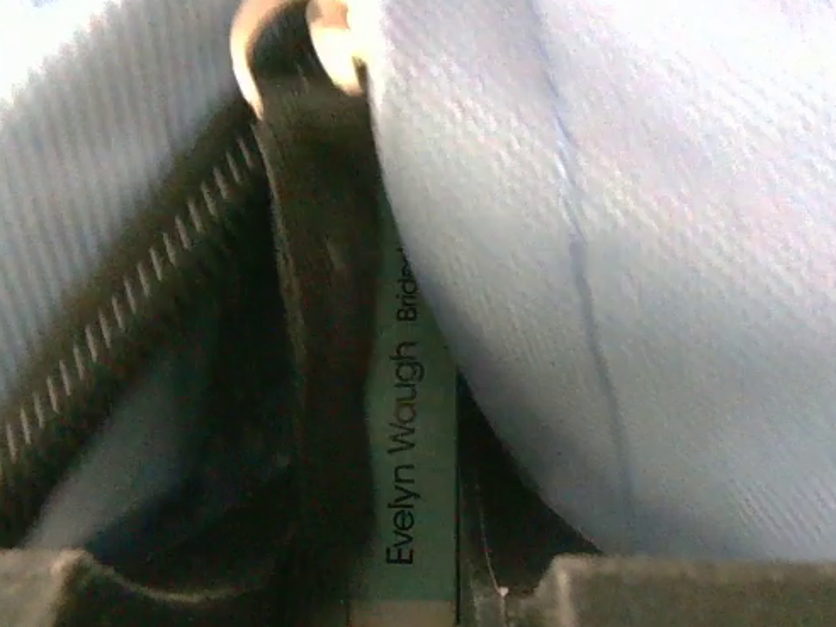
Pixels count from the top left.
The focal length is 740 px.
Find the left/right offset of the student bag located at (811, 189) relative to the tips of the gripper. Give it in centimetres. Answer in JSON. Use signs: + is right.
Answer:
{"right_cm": 4.8}
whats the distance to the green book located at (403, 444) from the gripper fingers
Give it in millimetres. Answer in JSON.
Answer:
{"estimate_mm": 43}
